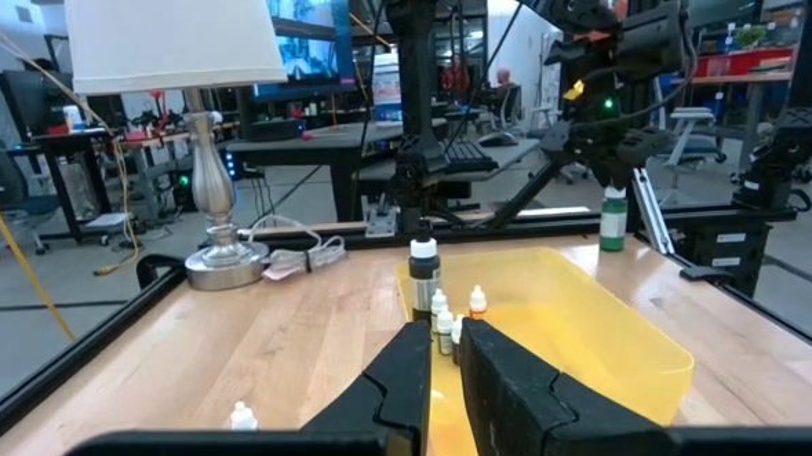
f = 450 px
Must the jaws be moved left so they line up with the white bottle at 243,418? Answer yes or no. Yes.
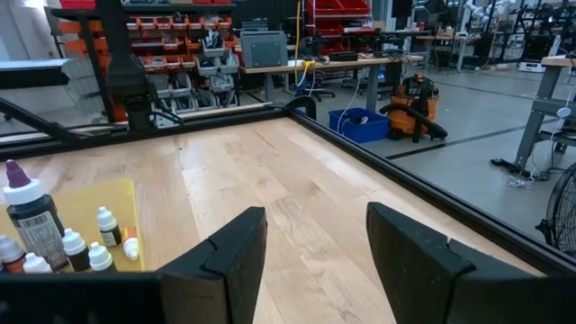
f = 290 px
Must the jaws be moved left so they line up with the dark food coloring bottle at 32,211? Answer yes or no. Yes.
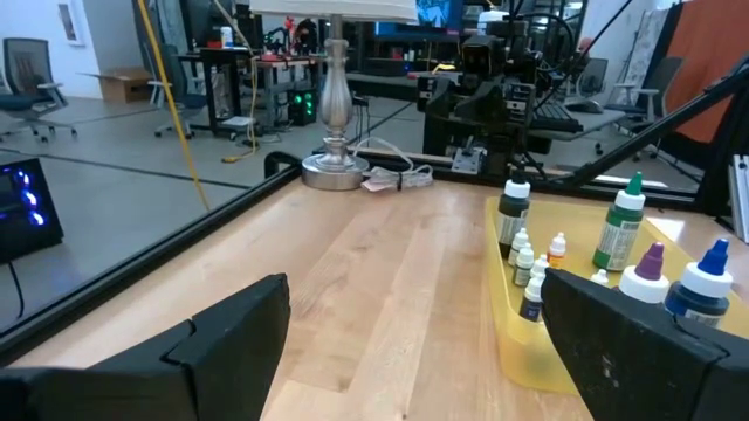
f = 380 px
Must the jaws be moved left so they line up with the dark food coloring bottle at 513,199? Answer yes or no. No.
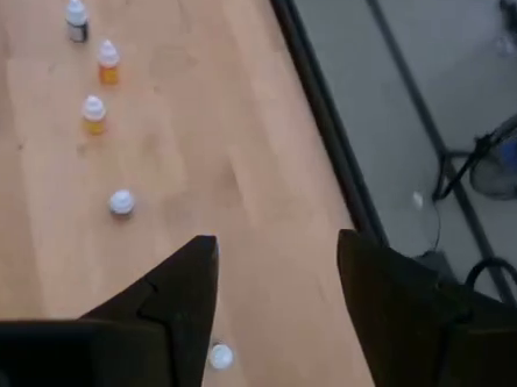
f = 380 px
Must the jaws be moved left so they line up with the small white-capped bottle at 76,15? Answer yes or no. Yes.
